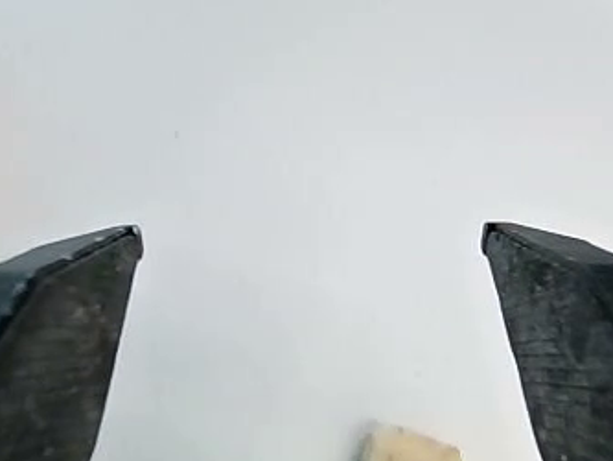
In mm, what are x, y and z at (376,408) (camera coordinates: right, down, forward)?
(19, 49, 155)

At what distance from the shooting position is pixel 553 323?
0.077m

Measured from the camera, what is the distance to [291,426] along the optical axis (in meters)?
0.146

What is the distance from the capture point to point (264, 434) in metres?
0.144

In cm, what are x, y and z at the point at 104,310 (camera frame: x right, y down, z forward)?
(-3.1, 1.2, 8.7)

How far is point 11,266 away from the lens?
2.87 inches

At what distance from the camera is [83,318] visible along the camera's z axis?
79 mm

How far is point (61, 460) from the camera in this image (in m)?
0.074

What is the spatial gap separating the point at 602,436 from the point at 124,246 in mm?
74

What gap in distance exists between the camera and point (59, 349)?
0.236 feet

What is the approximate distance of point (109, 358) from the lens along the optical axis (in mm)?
90

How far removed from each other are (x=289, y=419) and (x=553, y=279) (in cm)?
9.0

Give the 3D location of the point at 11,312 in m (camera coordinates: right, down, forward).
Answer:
(-0.033, 0.009, 0.062)

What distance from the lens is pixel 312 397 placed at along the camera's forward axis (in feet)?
0.497
